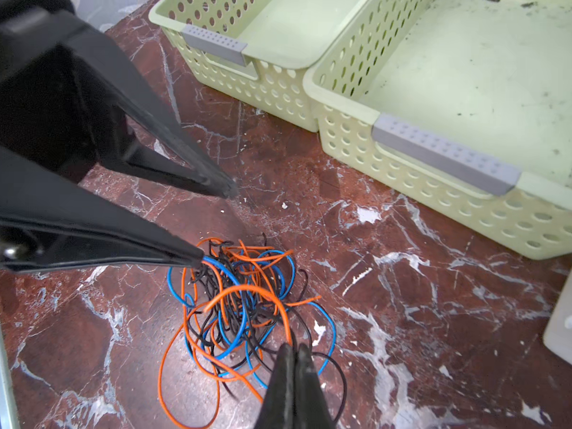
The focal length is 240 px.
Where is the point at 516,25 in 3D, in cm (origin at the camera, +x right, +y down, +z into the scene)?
(24.9, -18.9, 25.4)

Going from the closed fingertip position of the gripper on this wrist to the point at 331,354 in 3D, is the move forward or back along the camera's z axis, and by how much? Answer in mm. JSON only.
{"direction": "forward", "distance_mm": 86}

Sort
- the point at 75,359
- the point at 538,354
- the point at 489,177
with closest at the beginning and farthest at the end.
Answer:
the point at 489,177 < the point at 538,354 < the point at 75,359

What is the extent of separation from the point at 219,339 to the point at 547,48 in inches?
15.95

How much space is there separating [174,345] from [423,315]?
0.668ft

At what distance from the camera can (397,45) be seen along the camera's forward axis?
27.5 centimetres

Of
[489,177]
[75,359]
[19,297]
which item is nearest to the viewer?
[489,177]

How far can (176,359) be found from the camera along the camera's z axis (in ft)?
0.67

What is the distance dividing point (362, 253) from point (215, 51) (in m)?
0.21

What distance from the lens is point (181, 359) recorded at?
0.20 meters

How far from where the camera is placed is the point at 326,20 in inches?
12.62

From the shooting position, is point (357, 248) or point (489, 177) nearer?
point (489, 177)

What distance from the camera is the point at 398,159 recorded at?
175mm

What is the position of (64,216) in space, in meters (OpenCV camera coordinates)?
(-0.070, 0.001, 0.077)

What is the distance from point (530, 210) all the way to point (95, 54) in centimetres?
23.1

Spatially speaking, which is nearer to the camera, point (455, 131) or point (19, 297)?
point (455, 131)

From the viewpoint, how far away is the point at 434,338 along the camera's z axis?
171mm

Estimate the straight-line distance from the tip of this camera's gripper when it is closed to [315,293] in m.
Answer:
0.11

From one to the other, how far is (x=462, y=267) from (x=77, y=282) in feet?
1.18

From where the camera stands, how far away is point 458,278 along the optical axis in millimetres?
182

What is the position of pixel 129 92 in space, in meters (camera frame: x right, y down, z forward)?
(-0.065, -0.047, 0.102)

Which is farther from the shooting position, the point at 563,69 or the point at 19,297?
the point at 19,297

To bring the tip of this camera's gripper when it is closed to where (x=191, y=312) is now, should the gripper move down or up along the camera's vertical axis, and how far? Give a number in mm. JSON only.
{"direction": "down", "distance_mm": 27}

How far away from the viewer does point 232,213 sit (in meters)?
0.24

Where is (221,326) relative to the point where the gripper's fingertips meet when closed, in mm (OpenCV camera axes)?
(-54, 33, 98)

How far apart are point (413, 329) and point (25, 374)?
0.34m

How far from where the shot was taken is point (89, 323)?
0.764 ft
